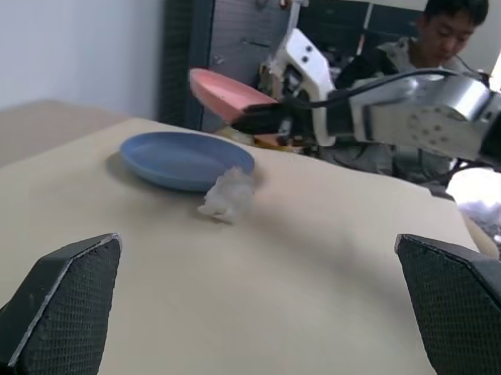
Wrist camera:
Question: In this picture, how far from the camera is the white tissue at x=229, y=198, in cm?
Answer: 44.8

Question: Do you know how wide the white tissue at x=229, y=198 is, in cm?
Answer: 4.6

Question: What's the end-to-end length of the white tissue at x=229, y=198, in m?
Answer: 0.065

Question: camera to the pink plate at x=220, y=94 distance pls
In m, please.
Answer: 0.488

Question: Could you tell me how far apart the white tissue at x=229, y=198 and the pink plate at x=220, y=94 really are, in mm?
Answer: 135

